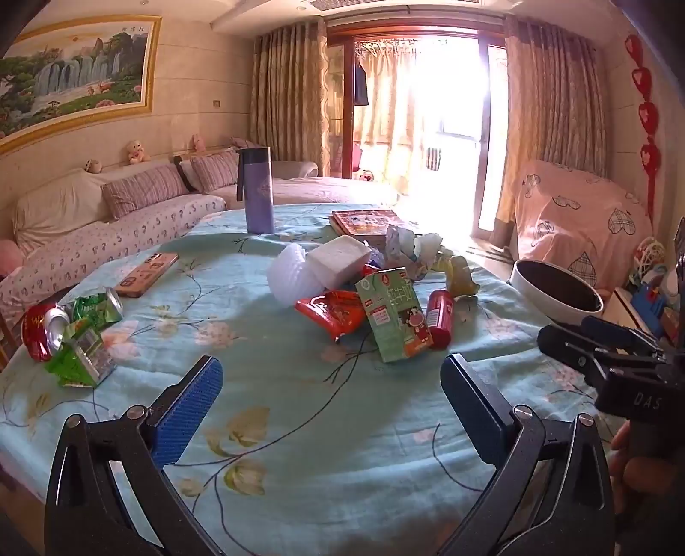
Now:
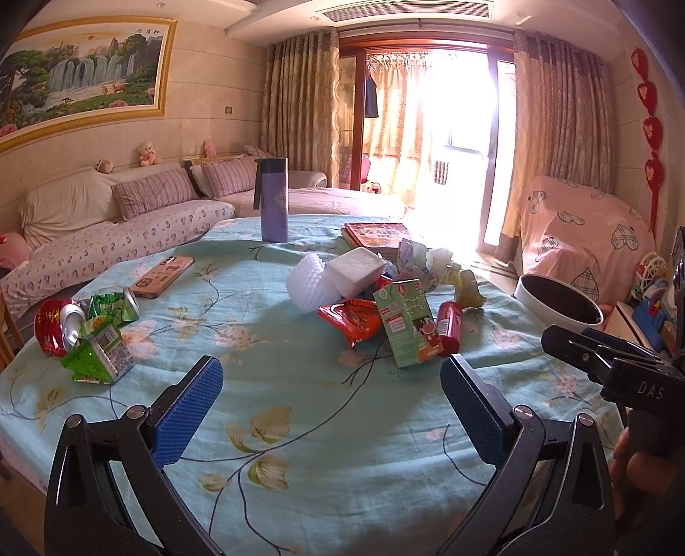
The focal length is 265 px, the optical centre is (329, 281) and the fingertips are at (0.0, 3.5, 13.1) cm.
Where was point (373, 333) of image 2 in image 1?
[356, 327]
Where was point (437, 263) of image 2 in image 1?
[426, 250]
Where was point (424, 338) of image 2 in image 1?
[411, 331]
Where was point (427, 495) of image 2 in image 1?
[413, 503]
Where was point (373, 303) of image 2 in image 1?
[356, 295]
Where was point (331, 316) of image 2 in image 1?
[311, 310]
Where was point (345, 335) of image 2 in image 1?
[327, 329]
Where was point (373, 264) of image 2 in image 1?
[356, 253]
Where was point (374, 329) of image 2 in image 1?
[357, 322]
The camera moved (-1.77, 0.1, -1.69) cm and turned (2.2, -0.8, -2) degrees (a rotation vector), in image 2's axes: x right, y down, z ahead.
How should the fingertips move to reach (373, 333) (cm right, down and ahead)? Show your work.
In image 1: (356, 327)
Lens distortion: small
Without the rotation = (356, 327) rotated by (-2.2, 0.8, 2) degrees = (358, 339)
Shift in x = 358 − 373 = -15 px
Pixels from centre = 358 − 329 = 29 px
Depth = (focal length × move right − pixels from centre × move ahead) / shift = (265 × (-1.77) − 29 × (-1.69)) / (-15) = (-469.05 − (-49.01)) / (-15) = -420.04 / (-15) = 28.0 cm
Right of the camera ≈ 4.7 cm
Down from the camera ≈ 5.7 cm
From the fingertips = (right, down, depth) − fingertips = (4.7, 5.7, 28.0) − (0.0, 3.5, 13.1) = (4.7, 2.2, 14.9) cm
Would the fingertips close on that exact spot? no
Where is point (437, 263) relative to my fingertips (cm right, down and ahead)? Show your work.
In image 1: (426, 250)
Lens distortion: small
Without the rotation = (426, 250) rotated by (-2.2, 0.8, 2) degrees = (431, 264)
Shift in x = 431 − 437 = -6 px, too small to triangulate
Depth by eye ≈ 33.0 cm
Right of the camera ≈ 14.3 cm
Down from the camera ≈ -2.3 cm
From the fingertips = (right, down, depth) − fingertips = (14.3, -2.3, 33.0) − (0.0, 3.5, 13.1) = (14.3, -5.8, 19.9) cm
Would the fingertips close on that exact spot? no
